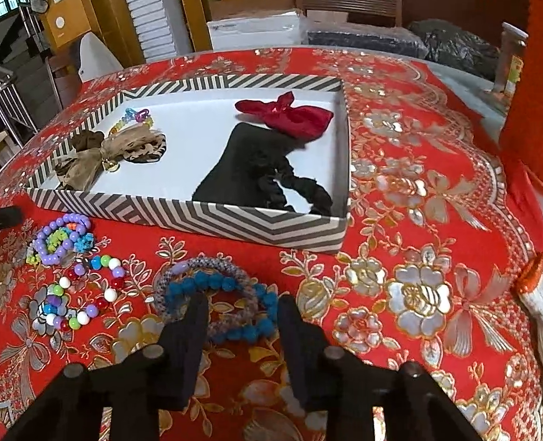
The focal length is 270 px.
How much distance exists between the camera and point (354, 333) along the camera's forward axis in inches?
5.42

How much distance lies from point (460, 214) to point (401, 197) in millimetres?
58

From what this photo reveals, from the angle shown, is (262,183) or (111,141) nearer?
(262,183)

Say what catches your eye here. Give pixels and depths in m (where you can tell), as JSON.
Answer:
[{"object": "mixed-colour bead bracelet", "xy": [85, 295]}, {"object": "striped box", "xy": [181, 217], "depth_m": 0.172}, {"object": "tan patterned bow", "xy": [128, 151], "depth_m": 0.261}, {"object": "purple bead bracelet", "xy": [61, 239]}, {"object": "red bow", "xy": [286, 114], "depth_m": 0.246}, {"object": "red tablecloth", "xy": [426, 239], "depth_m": 0.175}]

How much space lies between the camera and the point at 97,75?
88.0 cm

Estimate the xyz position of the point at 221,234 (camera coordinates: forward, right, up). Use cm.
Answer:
(18.1, -3.4, -0.9)

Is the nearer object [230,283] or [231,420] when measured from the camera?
[231,420]

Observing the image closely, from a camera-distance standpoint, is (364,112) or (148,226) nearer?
(148,226)

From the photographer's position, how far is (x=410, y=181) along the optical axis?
214mm

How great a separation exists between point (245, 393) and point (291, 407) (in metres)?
0.026

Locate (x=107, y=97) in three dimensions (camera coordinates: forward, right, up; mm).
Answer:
(455, -344, 273)

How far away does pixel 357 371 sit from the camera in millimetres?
68

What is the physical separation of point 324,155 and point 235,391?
20.1 centimetres

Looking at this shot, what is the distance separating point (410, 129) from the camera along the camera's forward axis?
0.887ft

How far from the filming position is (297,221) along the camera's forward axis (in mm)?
152

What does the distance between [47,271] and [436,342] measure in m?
0.303

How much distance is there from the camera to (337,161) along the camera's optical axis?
0.229 metres

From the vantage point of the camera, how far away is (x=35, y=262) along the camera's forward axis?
0.176m
